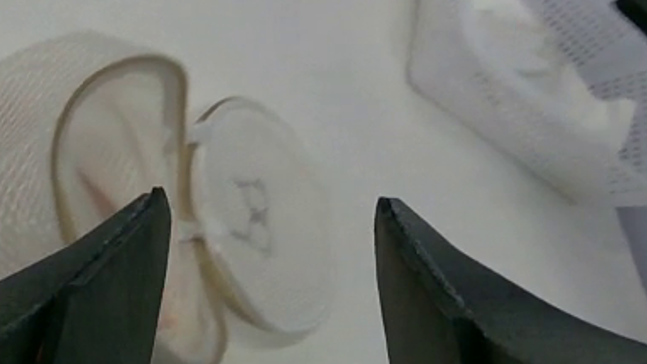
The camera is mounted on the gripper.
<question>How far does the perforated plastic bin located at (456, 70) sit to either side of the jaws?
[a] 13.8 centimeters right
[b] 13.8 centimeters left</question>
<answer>a</answer>
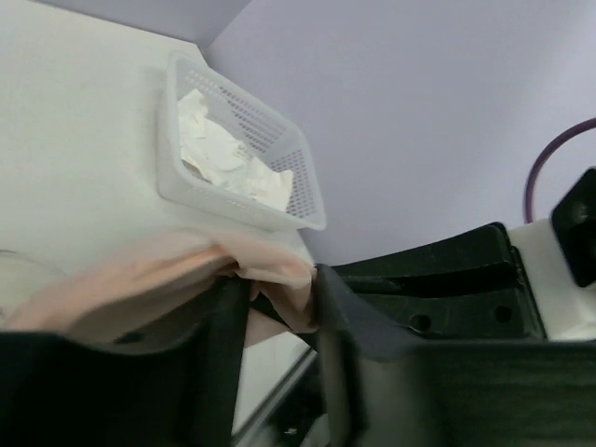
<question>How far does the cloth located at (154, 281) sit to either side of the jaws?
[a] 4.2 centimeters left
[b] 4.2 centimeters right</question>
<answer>a</answer>
